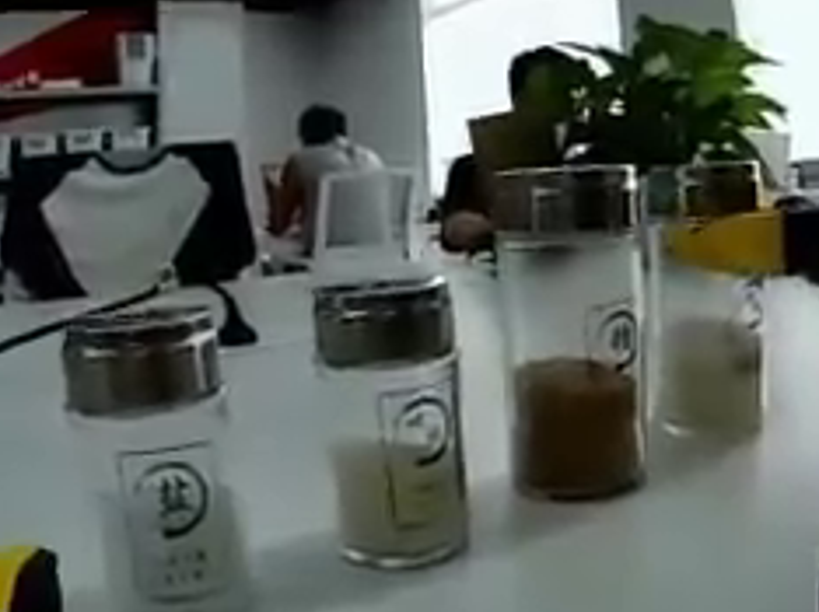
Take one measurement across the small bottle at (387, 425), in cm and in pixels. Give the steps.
Physical size ≈ 3.9 cm
Endpoints: (330, 430), (459, 419)
Apparent size = √((459 - 330)² + (430 - 419)²) = 129 px
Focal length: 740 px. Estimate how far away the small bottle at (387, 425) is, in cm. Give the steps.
Depth = focal length × physical size / apparent size = 740 × 3.9 / 129 = 22.4 cm
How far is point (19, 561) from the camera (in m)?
0.092
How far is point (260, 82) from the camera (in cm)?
534.9
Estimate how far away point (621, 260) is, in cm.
25.6
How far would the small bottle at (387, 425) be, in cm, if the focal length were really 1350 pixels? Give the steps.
Depth = focal length × physical size / apparent size = 1350 × 3.9 / 129 = 40.8 cm
